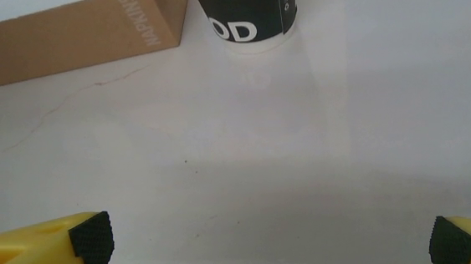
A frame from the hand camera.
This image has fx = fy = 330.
The brown napkin box at 84,13 — how far ahead of the fingertips along the approach axis?
=> 181 mm.
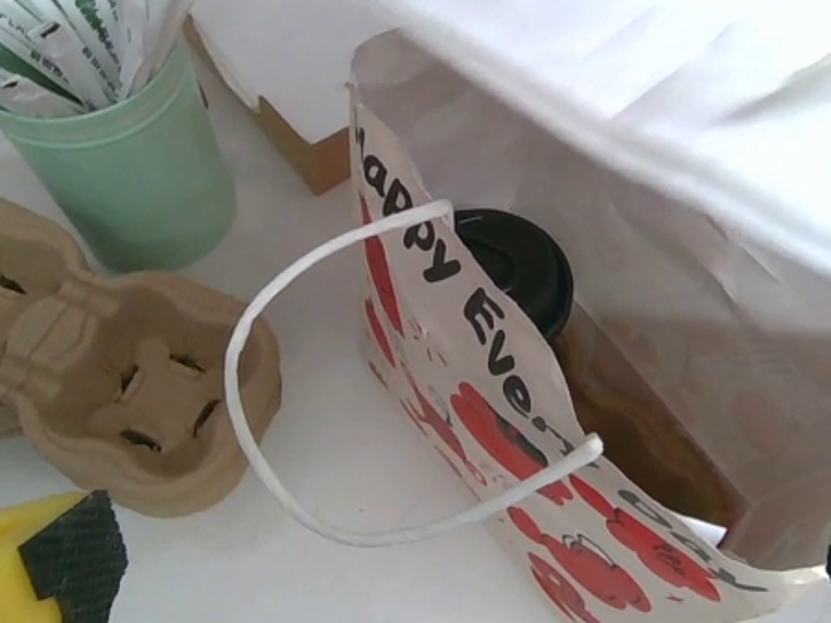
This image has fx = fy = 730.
The brown pulp cup carrier at 54,360 — how far ahead of the fingertips along the approach axis?
=> 218 mm.
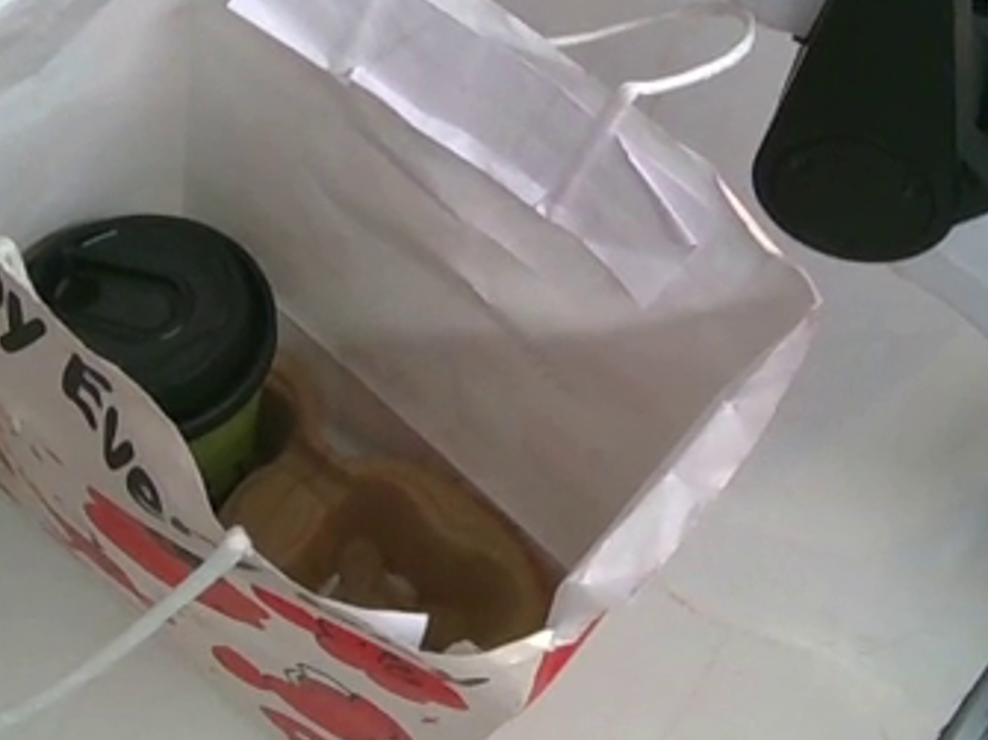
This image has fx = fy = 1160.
The red-and-white paper bag at 461,199 — how far ahead of the fingertips along the approach axis?
=> 247 mm.
